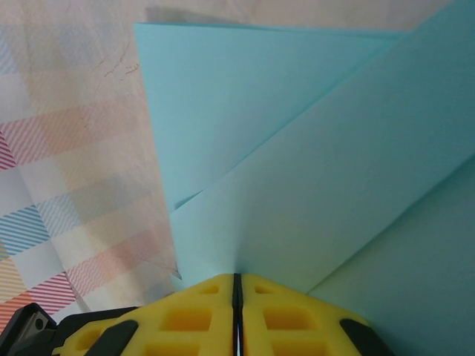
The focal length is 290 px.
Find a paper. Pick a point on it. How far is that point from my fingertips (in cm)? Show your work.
Where the fingertips would meet: pixel (238, 289), depth ≈ 9.3 cm
Paper: pixel (337, 174), depth ≈ 5.4 cm
Forward = object depth - fingertip depth = 5.4 - 9.3 = -3.9 cm
Right of the fingertips ≈ 1.8 cm
Down from the fingertips ≈ -3.6 cm
Distance = √(forward² + right² + down²) = √((-3.9)² + 1.8² + (-3.6)²) = 5.6 cm
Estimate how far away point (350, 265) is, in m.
0.060
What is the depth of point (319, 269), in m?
0.067
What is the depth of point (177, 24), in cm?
7.1
